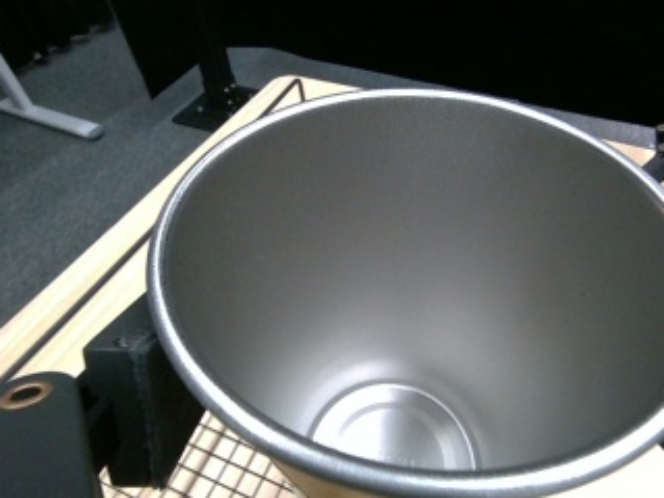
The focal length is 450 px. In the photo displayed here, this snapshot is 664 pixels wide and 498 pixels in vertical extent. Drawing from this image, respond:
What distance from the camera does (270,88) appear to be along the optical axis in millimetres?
594

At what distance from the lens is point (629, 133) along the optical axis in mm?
1496

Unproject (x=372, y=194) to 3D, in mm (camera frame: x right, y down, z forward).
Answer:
(9, -12, 101)

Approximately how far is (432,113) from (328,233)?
3.5cm

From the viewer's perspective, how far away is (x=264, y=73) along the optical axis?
6.538 feet

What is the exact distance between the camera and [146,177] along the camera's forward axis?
158.2 centimetres

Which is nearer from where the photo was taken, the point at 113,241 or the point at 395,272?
the point at 395,272

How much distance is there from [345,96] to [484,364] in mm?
78

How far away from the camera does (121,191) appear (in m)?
1.541

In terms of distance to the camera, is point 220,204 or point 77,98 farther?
point 77,98

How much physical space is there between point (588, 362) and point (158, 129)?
6.216ft

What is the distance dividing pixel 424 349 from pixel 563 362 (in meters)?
0.057

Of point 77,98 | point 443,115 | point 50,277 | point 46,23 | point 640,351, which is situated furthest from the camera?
point 46,23

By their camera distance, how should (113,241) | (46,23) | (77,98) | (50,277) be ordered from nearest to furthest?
(113,241)
(50,277)
(77,98)
(46,23)

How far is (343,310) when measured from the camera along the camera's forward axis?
0.128 meters

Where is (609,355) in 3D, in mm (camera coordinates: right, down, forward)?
(46, 18, 71)

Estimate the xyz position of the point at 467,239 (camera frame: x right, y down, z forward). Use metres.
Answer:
(0.032, -0.002, 0.103)

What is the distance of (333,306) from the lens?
4.89 inches

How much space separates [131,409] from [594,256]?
7.9 cm

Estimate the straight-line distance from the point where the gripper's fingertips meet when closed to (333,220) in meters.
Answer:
0.025

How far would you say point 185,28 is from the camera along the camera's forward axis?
5.001 feet

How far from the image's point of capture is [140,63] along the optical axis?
1441mm

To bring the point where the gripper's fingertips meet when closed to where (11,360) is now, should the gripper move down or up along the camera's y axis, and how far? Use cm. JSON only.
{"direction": "down", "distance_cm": 7.5}

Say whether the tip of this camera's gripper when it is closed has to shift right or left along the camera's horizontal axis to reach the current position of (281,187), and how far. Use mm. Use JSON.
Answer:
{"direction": "left", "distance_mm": 29}

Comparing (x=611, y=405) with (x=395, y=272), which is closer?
(x=611, y=405)

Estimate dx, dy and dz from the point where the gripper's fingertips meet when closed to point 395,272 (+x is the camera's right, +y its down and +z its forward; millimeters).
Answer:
(-1, -1, 9)

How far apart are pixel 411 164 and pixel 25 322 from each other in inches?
15.21
